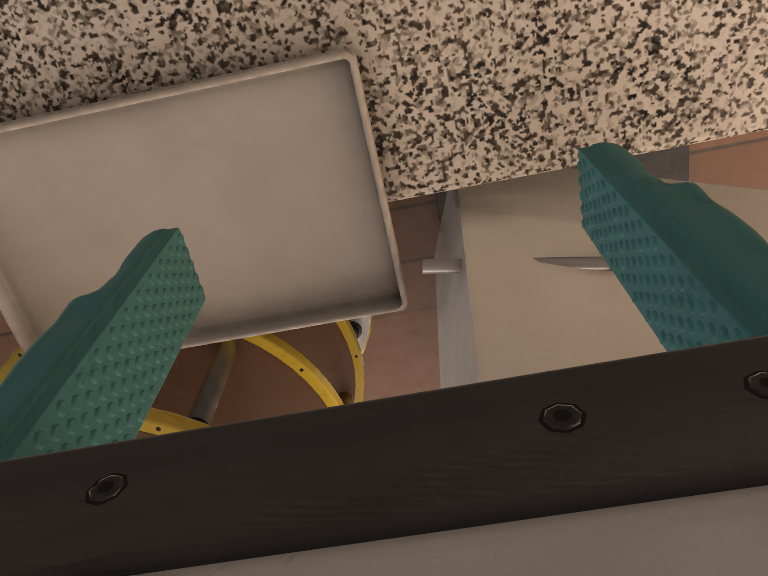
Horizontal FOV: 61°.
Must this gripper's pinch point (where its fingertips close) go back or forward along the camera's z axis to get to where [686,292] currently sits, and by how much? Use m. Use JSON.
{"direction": "back", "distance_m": 0.072}

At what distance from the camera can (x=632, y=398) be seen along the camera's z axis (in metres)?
0.068

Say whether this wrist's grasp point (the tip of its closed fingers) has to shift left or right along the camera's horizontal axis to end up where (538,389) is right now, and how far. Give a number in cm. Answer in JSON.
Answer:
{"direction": "right", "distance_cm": 1.8}

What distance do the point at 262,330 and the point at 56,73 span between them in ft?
1.091

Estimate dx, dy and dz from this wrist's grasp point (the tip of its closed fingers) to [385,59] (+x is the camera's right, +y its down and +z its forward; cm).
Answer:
(0.2, -20.3, 44.8)

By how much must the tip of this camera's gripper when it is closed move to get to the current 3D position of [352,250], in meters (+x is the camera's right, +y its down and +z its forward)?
(-0.034, -0.024, 0.537)

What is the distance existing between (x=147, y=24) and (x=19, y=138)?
0.597 ft

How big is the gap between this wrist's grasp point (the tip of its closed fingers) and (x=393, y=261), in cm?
51.8

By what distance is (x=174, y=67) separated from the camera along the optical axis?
63.8cm

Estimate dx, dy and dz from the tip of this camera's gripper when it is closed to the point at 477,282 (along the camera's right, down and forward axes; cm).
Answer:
(9.1, 1.2, 44.6)

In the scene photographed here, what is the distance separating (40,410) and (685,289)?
0.370 ft

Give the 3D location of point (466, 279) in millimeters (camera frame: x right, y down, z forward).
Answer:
(80, -8, 638)

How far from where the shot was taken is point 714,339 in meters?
0.103

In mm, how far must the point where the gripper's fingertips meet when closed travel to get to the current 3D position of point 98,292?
75

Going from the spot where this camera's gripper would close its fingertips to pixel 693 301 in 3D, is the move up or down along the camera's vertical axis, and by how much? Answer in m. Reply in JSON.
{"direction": "down", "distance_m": 0.019}

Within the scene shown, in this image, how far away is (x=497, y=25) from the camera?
2.026 feet

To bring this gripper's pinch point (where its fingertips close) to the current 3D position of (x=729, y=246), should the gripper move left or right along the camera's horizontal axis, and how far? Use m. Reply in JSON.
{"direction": "right", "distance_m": 0.060}

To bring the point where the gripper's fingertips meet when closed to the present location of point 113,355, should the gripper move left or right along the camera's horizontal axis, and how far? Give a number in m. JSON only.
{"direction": "left", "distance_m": 0.055}

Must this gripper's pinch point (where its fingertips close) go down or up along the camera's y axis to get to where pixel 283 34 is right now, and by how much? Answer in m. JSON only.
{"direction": "up", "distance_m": 0.224}

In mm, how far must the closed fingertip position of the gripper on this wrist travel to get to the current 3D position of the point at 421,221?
1375
